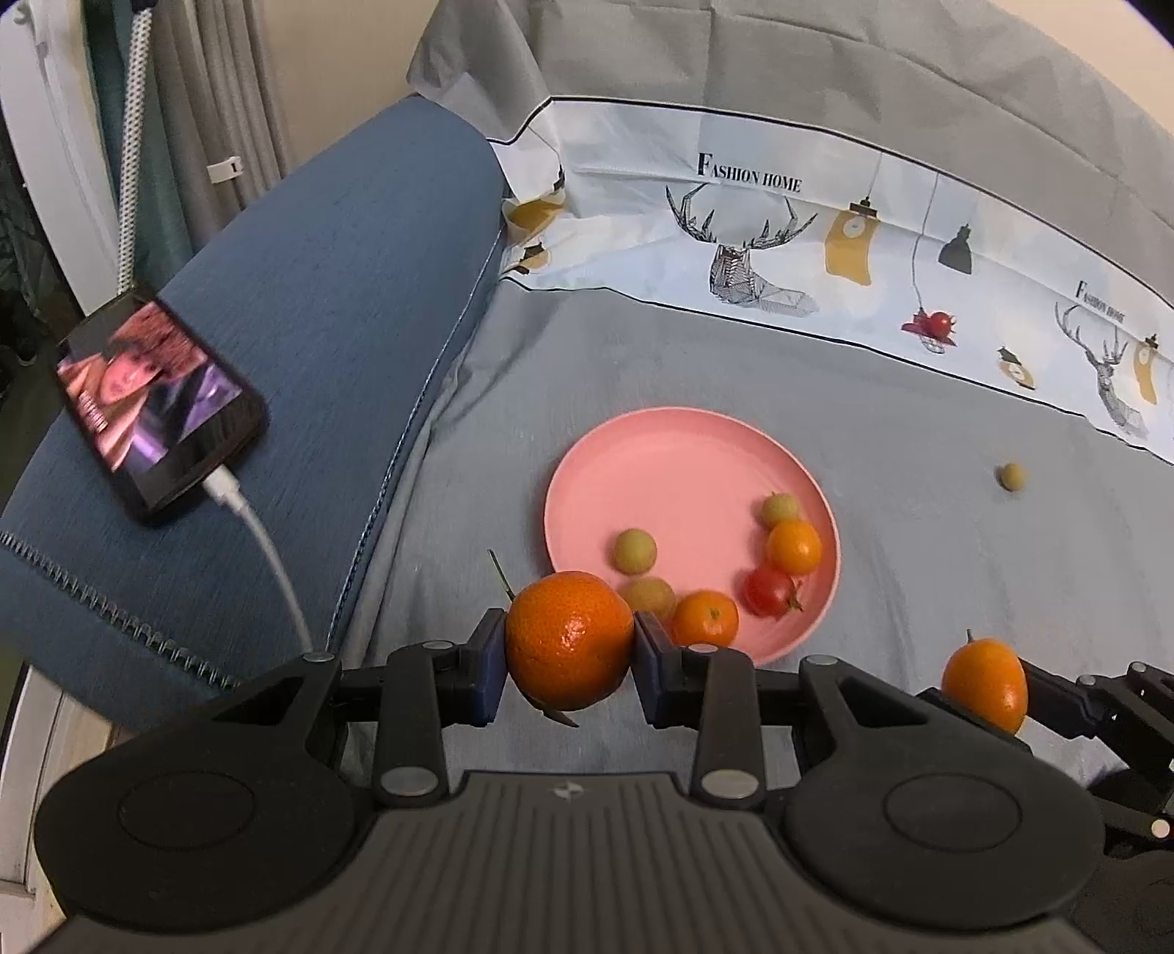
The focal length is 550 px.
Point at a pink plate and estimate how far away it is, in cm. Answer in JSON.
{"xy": [660, 470], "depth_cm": 39.0}
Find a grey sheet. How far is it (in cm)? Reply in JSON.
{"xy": [660, 382], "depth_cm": 45.6}
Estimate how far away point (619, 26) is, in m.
0.434
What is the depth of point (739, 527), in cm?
36.7
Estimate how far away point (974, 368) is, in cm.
50.5
